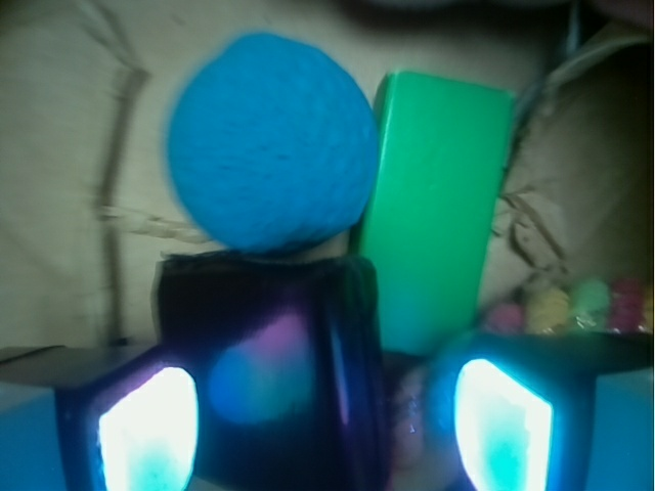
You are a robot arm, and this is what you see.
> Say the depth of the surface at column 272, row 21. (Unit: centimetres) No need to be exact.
The depth is 10 centimetres.
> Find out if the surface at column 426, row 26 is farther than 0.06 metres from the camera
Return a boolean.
true
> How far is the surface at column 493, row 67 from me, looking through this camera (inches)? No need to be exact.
It's roughly 4 inches from the lens.
